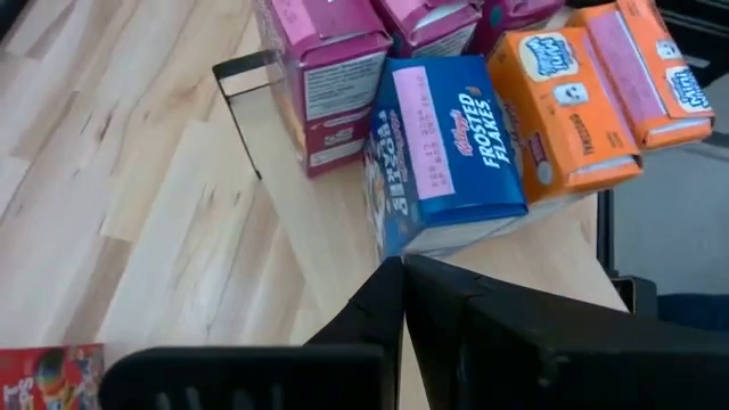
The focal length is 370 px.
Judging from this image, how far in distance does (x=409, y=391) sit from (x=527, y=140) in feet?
0.53

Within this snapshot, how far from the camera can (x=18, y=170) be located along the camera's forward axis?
1.228 feet

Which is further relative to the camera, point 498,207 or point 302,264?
point 302,264

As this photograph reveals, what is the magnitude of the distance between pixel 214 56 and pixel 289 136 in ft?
0.87

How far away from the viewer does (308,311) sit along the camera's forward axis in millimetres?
370

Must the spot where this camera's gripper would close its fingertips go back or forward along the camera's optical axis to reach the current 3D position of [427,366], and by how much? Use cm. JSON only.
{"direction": "back", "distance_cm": 3.1}

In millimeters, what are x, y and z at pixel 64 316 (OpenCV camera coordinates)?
(-283, 100, 340)

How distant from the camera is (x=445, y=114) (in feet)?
0.46

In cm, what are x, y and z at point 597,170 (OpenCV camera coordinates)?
(8.9, -1.5, 14.1)

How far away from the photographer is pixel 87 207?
37.2 centimetres

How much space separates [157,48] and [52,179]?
7.40 inches

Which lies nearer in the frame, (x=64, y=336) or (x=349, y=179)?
(x=349, y=179)

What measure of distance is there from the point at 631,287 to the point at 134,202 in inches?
20.33

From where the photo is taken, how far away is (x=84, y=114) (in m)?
0.40

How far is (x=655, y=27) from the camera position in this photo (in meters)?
0.16

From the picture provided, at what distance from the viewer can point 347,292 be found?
237 mm

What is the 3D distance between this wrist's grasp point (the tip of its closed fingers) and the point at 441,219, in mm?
33

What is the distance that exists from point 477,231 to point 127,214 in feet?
1.20

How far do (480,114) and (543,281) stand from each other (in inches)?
6.41

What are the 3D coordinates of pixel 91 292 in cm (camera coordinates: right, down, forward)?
(-26.4, 8.0, 34.9)

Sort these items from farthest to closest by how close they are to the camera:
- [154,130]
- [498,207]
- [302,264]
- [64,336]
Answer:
[154,130]
[64,336]
[302,264]
[498,207]

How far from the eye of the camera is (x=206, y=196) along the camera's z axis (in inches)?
15.46

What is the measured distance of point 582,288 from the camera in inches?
10.13

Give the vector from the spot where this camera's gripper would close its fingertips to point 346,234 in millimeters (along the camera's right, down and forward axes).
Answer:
(-24, -2, 138)

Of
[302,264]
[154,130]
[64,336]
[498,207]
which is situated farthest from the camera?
[154,130]

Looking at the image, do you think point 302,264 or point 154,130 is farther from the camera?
point 154,130

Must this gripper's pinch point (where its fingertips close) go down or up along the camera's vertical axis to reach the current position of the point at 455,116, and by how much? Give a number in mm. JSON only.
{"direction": "up", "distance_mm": 54}
